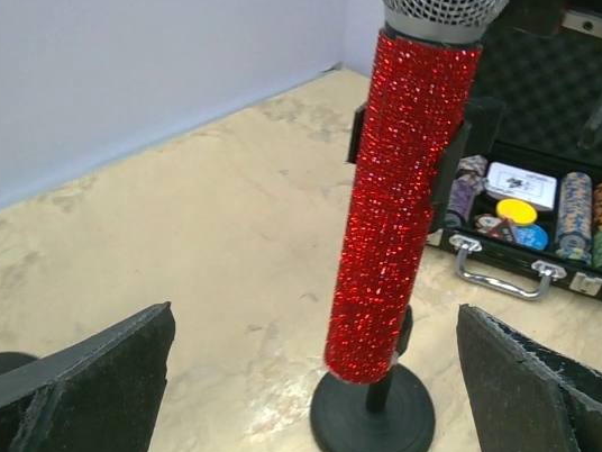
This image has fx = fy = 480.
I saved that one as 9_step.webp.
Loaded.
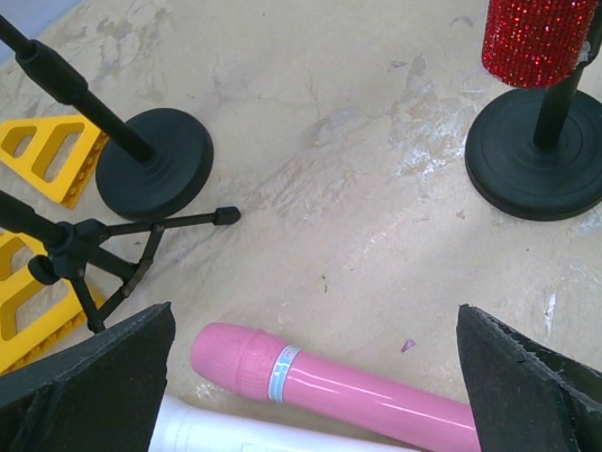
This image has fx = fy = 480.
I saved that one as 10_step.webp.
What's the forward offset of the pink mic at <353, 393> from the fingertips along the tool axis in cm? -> 4.4 cm
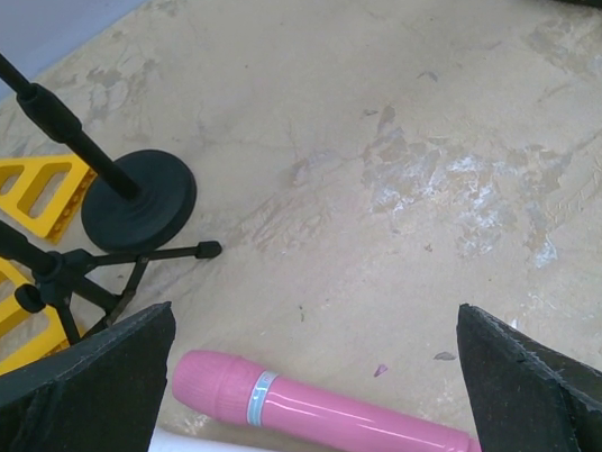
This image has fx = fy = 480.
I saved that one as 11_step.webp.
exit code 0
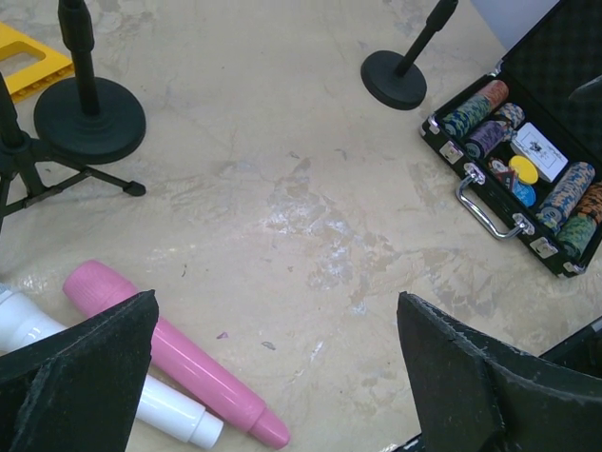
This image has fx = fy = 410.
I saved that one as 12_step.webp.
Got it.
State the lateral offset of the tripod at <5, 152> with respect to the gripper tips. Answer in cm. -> left by 21.6 cm
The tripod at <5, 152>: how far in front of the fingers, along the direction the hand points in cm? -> 17.0 cm
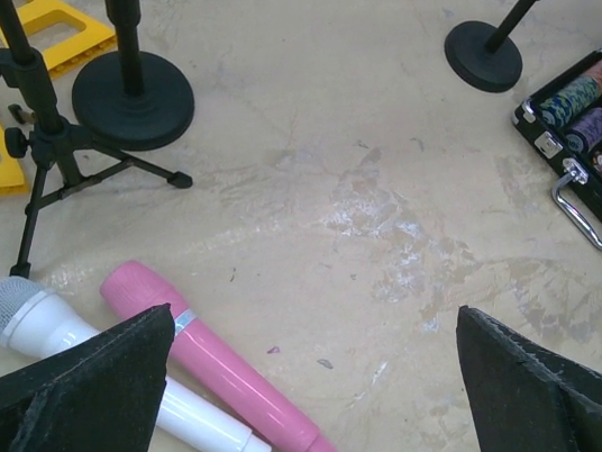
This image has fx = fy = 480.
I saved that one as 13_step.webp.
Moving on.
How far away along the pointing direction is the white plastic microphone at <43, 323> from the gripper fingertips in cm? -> 9.6 cm
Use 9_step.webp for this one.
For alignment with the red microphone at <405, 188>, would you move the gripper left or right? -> right
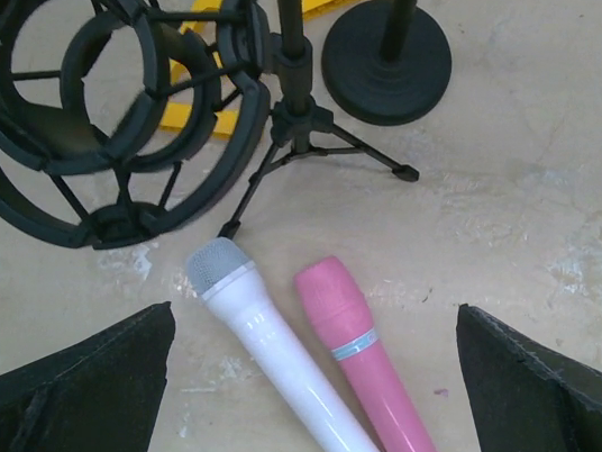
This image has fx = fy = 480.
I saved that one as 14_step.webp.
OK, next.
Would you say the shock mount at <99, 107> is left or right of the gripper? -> left
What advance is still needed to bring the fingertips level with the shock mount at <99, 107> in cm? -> 26.2 cm
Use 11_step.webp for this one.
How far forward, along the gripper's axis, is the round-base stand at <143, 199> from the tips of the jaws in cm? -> 23.6 cm
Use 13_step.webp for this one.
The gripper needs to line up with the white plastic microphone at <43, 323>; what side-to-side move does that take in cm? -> left by 19.9 cm
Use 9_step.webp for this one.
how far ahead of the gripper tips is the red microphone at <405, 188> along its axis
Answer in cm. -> 6.4 cm
